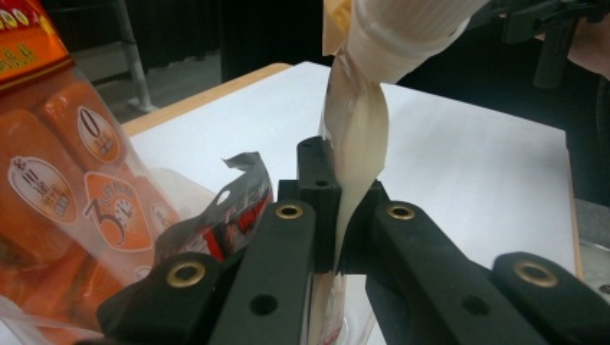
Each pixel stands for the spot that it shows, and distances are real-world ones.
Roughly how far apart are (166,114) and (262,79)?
0.22m

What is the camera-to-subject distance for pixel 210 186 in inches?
13.64

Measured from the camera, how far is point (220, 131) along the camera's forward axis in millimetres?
442

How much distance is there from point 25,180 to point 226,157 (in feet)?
0.87

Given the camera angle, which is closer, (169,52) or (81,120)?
(81,120)

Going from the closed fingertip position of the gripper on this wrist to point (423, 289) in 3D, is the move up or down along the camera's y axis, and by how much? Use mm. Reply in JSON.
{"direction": "down", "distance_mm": 18}

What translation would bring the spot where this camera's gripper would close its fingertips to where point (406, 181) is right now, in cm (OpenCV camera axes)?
(11.3, 0.9, 26.6)

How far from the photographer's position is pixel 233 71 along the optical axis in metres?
1.50

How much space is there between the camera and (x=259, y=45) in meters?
1.43

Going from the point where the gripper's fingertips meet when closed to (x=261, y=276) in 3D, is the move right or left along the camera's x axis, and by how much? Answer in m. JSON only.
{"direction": "left", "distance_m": 0.018}

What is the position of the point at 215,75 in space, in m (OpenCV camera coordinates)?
(-0.671, -0.727, 2.327)

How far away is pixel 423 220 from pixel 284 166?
1.039 feet

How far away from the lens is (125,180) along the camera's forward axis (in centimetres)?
20.8

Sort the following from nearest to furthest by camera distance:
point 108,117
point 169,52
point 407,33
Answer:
point 407,33, point 108,117, point 169,52

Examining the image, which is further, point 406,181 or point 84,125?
point 406,181

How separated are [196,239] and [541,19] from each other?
1.003 feet

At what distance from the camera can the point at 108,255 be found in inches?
6.38

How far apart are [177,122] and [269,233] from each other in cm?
43.2

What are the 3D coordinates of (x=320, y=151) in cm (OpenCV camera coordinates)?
(0.5, -0.7, 10.6)

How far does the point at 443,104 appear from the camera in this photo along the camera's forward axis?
22.40 inches

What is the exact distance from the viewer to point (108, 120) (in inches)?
8.41

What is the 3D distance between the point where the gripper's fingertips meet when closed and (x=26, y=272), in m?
0.13

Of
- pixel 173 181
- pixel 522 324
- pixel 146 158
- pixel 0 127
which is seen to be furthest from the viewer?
pixel 146 158

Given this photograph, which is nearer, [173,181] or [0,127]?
[0,127]

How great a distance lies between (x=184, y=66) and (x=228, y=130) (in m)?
2.31

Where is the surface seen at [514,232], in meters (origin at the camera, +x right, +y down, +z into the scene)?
(0.217, 0.062, 0.321)

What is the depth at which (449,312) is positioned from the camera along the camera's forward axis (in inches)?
1.92
